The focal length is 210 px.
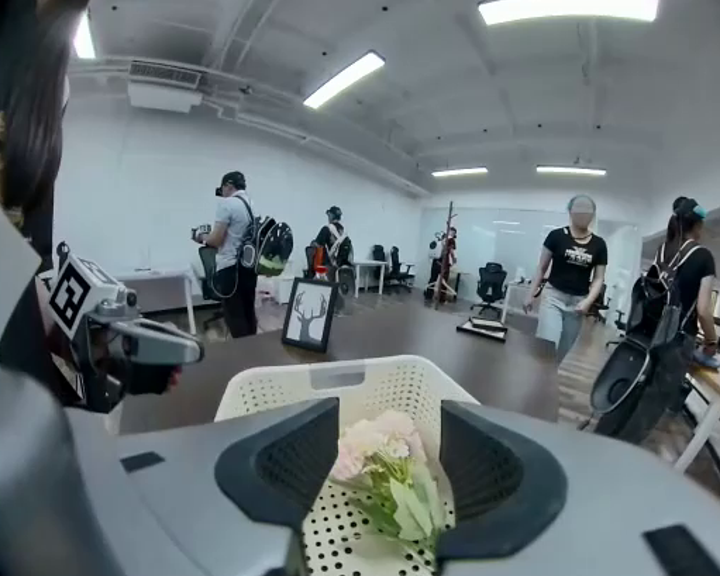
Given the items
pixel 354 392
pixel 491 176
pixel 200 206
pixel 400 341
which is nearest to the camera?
pixel 354 392

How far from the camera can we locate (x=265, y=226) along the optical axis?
1.474m

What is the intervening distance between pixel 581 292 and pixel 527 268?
3.612m

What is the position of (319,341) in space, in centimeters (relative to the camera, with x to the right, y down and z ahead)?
(-11.8, 15.1, 59.6)

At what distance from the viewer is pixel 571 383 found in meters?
1.431

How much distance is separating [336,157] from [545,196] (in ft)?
14.614

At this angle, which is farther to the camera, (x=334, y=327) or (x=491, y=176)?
(x=491, y=176)

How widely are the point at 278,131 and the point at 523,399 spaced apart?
411.3 cm

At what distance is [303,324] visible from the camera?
2.049 ft

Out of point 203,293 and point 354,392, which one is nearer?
point 354,392

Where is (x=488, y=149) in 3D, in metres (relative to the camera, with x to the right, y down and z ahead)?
(2.674, -3.066, 3.679)

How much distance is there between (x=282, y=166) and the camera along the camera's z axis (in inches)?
136.37

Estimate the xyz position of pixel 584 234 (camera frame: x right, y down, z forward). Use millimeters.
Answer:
(1255, -330, 810)

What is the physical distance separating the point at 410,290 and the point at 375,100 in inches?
167.65

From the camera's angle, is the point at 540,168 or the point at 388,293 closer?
the point at 540,168

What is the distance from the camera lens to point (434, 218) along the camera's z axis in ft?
17.777

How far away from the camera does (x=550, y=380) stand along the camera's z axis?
0.412 metres

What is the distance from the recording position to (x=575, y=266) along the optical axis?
855 millimetres

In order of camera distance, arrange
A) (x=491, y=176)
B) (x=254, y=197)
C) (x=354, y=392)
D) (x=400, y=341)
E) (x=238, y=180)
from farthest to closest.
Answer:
1. (x=491, y=176)
2. (x=254, y=197)
3. (x=238, y=180)
4. (x=400, y=341)
5. (x=354, y=392)

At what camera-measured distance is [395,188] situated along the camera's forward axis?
204.17 inches

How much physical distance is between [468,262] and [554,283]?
13.045ft

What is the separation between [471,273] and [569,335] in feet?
12.928

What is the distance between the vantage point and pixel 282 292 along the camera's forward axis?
3.666 metres
